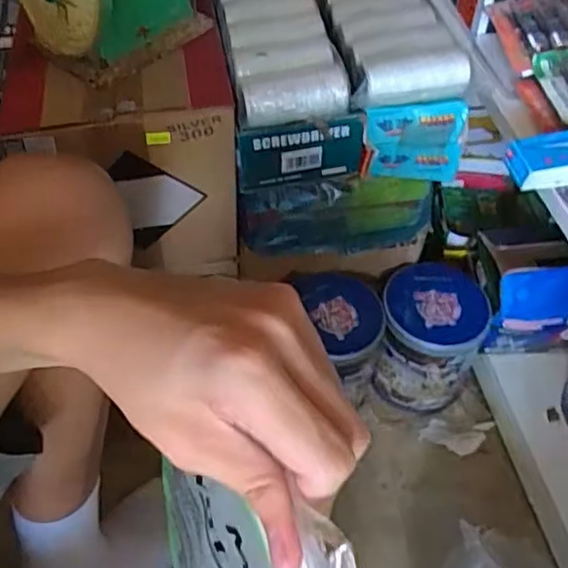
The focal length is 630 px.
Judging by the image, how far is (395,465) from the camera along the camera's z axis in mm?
806

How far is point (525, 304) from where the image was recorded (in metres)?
0.72

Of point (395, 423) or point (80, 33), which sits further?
point (395, 423)

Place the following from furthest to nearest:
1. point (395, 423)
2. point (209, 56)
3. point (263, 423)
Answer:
1. point (395, 423)
2. point (209, 56)
3. point (263, 423)

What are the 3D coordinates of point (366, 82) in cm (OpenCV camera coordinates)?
(7.0, -17.8, 55.4)

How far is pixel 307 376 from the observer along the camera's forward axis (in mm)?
235

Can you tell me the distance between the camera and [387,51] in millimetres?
587

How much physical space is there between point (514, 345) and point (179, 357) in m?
0.64

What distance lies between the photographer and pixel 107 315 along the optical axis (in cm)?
25.3

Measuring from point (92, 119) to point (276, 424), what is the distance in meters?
0.39

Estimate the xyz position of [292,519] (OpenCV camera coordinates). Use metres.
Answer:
(0.001, 0.079, 0.228)

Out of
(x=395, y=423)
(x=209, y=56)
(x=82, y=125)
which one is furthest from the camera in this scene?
(x=395, y=423)

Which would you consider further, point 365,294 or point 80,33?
point 365,294

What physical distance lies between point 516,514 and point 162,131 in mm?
575

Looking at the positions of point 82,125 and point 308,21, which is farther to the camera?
point 308,21

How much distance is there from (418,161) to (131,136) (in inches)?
10.84

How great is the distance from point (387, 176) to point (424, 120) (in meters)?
0.07

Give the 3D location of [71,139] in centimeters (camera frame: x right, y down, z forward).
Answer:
(-18.6, -12.6, 52.5)

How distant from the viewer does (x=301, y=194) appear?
25.39 inches

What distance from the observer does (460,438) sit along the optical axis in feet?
2.66

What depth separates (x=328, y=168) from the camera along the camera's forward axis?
2.023 ft

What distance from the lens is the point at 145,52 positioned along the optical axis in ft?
1.86

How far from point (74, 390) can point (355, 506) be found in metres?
0.39
